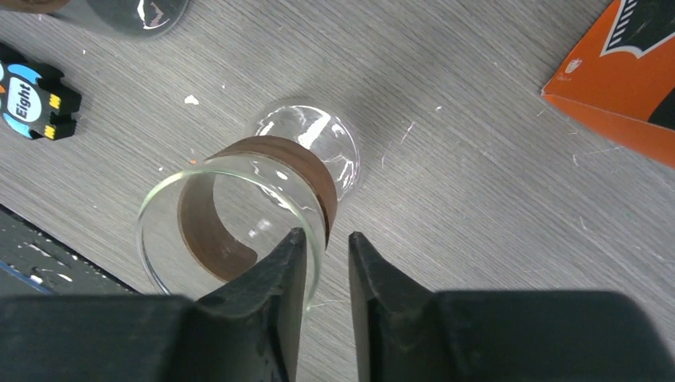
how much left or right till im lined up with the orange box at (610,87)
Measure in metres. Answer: right 0.128m
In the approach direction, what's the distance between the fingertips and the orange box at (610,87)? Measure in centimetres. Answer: 5.3cm
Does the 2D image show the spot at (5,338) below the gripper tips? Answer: yes
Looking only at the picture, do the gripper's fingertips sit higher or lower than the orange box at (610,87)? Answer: lower
